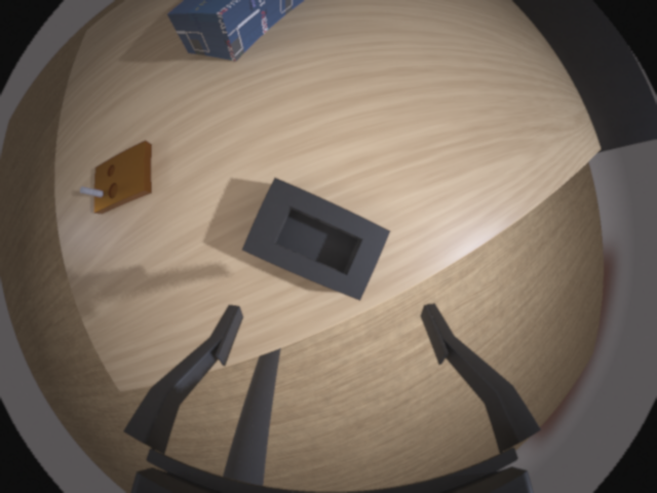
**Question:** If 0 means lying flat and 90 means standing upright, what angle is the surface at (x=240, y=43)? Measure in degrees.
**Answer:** ~90 degrees

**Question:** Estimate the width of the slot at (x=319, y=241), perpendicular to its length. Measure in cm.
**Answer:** ~2.8 cm

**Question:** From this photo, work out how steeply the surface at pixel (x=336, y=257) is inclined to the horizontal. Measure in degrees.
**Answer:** ~0 degrees

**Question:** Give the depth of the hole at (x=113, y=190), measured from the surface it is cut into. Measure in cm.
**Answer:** ~0.4 cm

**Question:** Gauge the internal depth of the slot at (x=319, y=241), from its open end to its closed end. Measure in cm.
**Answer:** ~1.5 cm

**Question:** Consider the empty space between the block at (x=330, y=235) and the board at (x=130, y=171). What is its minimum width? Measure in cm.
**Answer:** ~11.3 cm

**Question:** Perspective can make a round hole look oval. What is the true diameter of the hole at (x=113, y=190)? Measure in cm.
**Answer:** ~1.6 cm

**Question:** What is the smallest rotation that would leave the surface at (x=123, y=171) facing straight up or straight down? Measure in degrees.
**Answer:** ~0 degrees

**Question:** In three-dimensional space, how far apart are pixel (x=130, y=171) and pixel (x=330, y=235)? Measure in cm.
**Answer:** ~19.7 cm

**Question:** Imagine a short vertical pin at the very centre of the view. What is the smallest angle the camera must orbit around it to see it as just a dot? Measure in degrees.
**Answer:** ~7 degrees

